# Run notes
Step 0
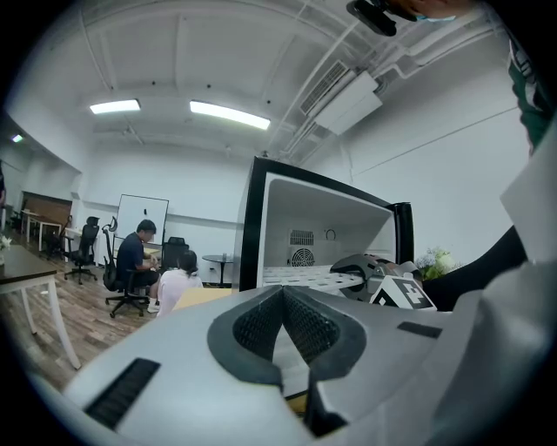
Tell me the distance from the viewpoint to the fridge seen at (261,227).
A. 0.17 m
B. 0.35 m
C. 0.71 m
A
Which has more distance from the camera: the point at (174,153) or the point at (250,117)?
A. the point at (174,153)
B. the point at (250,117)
A
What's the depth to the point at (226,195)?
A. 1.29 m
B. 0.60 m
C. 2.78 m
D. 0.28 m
C
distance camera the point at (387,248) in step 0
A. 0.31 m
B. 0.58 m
A
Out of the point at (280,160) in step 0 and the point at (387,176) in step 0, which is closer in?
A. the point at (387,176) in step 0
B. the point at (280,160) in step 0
A
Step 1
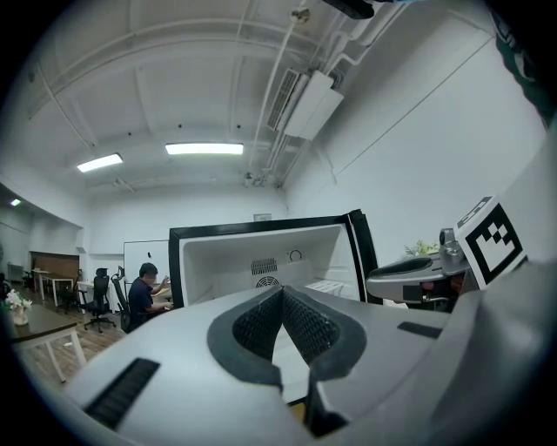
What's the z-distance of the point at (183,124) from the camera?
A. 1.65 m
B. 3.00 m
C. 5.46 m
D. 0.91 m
A
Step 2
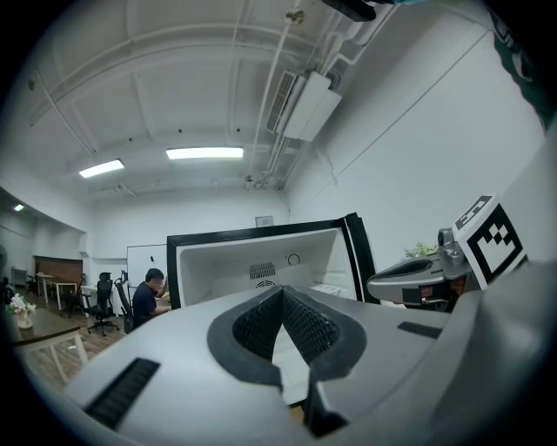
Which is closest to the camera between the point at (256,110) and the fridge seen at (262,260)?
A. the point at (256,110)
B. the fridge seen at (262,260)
B
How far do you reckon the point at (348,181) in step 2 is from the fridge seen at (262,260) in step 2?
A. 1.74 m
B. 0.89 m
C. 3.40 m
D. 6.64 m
A
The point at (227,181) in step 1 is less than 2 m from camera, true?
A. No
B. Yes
A
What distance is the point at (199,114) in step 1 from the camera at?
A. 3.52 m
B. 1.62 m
B
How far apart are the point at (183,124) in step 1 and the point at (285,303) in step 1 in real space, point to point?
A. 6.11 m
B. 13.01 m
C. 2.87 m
C
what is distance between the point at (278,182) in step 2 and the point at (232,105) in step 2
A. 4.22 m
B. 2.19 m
B
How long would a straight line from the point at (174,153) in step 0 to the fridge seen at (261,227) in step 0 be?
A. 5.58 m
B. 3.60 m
B
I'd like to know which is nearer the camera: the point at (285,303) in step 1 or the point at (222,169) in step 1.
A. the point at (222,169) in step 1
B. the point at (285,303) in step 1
B
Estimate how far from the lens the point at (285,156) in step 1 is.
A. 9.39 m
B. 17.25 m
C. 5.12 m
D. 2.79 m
D
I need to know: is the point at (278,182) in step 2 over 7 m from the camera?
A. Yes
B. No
B
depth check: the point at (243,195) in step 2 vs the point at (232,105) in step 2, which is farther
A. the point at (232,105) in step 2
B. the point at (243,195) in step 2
B
